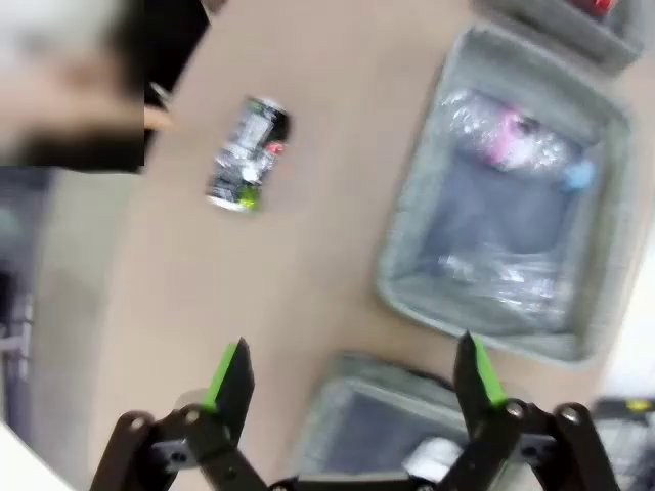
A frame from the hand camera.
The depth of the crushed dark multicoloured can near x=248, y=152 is 34.2 cm.
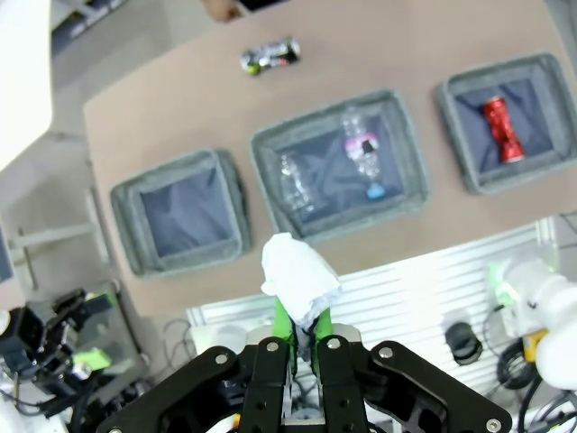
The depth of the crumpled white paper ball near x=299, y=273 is 12.5 cm.
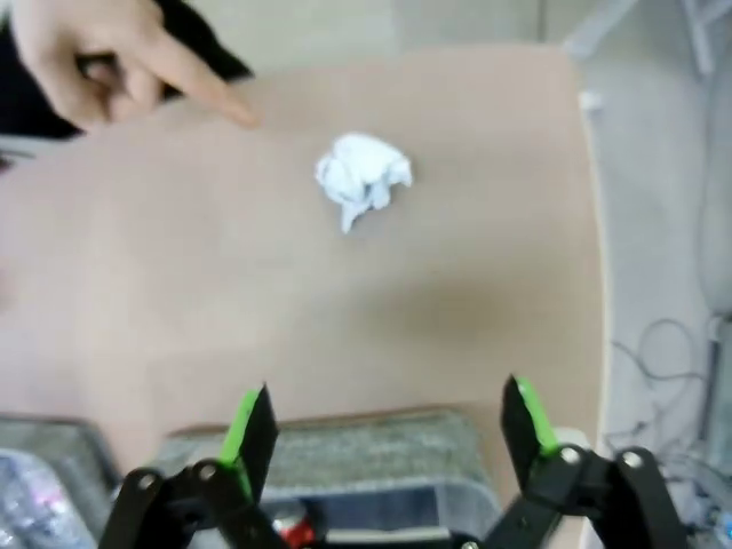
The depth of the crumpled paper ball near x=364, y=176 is 26.5 cm.
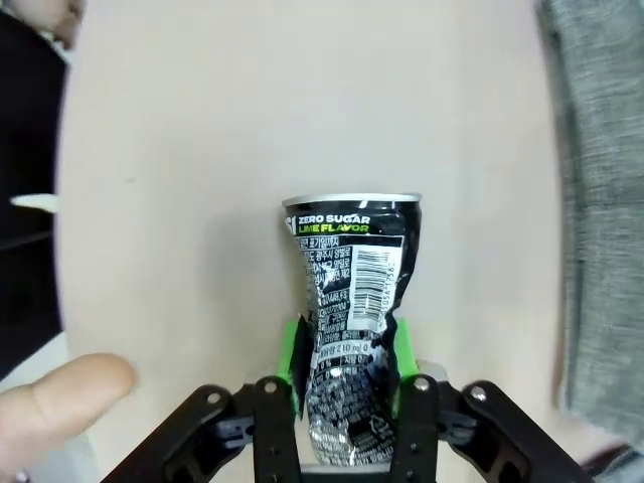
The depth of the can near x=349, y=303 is 12.4 cm.
